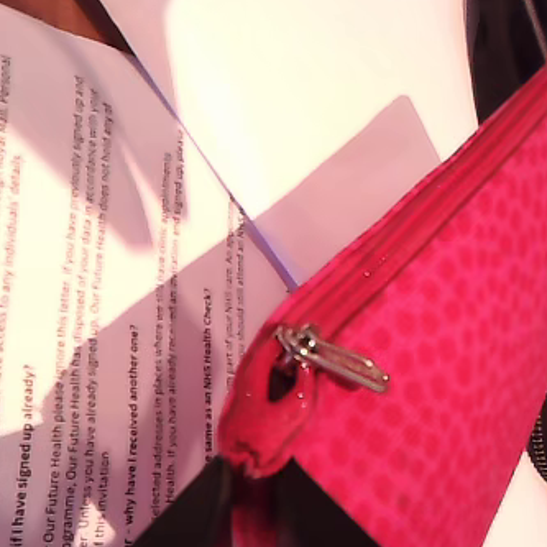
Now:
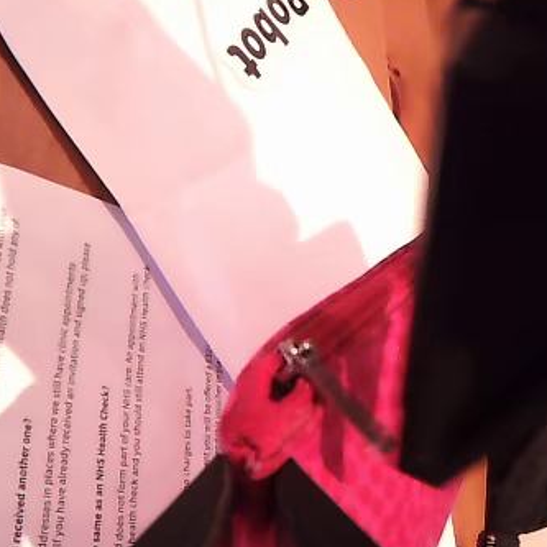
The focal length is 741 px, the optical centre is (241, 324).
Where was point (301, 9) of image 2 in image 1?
out of view
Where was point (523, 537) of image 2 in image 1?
out of view
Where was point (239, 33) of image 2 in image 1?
out of view
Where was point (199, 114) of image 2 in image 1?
out of view
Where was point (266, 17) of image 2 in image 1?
out of view
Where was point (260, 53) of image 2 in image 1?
out of view
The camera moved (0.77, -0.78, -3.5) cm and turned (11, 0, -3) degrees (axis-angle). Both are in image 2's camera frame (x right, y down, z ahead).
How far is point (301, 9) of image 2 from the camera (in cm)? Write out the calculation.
In image 1: out of view, so can't triangulate
Depth by eye: about 38.1 cm
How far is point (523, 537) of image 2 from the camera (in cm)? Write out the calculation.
In image 1: out of view, so can't triangulate
Depth by eye: about 35.9 cm
